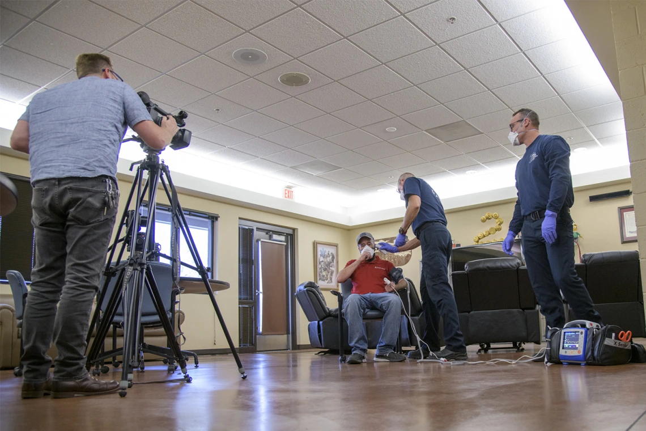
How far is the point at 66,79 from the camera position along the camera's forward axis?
17.2 feet

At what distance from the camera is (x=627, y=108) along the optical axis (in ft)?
8.44

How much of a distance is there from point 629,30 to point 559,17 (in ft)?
6.53

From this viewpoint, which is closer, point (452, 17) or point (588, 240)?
point (452, 17)

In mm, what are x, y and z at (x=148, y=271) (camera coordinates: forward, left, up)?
(2334, 783, -251)

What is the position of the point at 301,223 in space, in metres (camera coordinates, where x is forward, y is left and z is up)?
(10.04, 0.41, -0.15)

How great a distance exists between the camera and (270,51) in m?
4.84

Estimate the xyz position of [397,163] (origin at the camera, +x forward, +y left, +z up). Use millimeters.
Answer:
(8273, -1187, 835)

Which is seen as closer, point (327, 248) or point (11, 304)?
point (11, 304)

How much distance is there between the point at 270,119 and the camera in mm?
6445

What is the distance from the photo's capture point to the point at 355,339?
12.1 ft

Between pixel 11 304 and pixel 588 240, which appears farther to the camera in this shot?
pixel 588 240

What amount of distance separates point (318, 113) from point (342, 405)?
514 centimetres

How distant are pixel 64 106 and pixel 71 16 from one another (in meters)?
2.71

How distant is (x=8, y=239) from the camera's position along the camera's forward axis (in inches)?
234

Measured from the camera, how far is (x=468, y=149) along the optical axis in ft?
25.3

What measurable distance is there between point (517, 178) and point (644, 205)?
998 millimetres

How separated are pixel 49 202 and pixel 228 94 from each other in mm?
4045

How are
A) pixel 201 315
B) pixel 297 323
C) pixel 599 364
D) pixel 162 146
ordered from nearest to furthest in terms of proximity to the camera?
pixel 162 146 → pixel 599 364 → pixel 201 315 → pixel 297 323

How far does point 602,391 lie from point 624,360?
50.7 inches

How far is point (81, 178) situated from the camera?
6.26ft

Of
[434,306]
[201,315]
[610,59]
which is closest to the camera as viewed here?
[434,306]

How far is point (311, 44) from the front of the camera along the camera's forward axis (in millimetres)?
4750
